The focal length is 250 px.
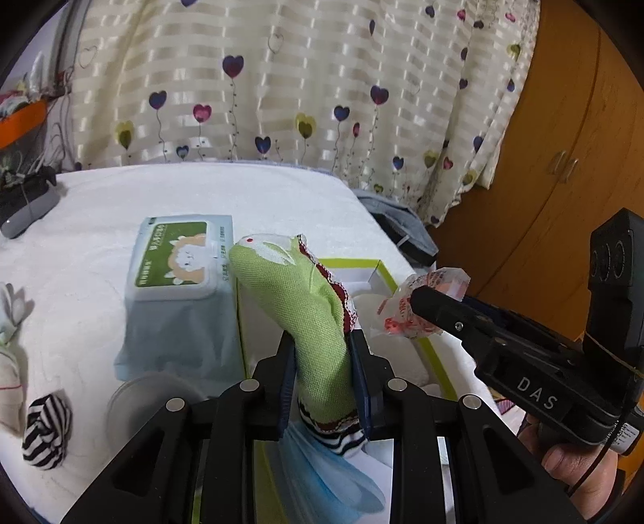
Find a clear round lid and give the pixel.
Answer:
(141, 407)

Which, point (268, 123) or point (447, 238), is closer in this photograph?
point (268, 123)

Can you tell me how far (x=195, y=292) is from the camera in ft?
0.45

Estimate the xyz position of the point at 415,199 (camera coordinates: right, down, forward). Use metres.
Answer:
(0.372, -0.294, 0.909)

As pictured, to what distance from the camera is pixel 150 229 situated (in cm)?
17.1

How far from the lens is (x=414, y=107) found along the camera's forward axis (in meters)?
0.61

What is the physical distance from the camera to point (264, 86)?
440mm

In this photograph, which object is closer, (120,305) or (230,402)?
(230,402)

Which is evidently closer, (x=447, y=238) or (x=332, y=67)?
(x=332, y=67)

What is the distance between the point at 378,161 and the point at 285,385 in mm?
823

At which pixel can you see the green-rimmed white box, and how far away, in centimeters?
(433, 361), 19.3 centimeters

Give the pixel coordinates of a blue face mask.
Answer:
(330, 476)

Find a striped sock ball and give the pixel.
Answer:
(44, 435)

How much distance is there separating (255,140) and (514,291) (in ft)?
3.13

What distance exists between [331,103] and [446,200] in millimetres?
556

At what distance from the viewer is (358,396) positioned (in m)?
0.09

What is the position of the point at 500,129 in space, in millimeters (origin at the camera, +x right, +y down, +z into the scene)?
(641, -516, 603)

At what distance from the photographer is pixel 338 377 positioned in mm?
100

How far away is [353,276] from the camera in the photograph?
26.8 cm

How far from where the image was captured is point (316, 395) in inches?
3.92

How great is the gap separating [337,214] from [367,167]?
1.634 ft

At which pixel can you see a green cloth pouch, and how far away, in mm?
[298, 298], 109 mm

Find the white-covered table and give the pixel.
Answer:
[101, 194]
